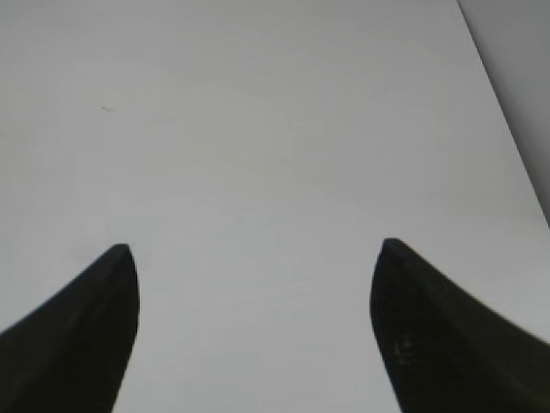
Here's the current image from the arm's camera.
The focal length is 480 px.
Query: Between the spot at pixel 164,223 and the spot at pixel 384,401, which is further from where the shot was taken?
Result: spot at pixel 164,223
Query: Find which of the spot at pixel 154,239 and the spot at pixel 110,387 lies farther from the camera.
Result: spot at pixel 154,239
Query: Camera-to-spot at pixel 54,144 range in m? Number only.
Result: 0.411
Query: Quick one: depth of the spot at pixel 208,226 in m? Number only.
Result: 0.380
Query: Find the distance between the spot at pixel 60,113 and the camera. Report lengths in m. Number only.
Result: 0.430
